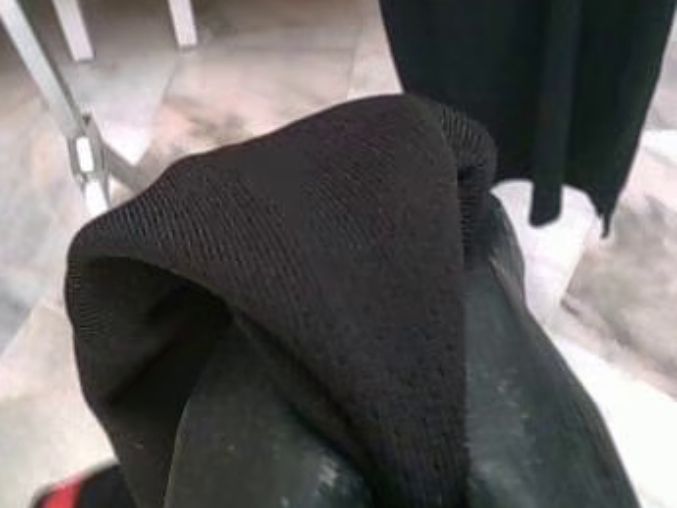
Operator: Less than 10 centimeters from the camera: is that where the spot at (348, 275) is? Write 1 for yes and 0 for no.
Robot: 1
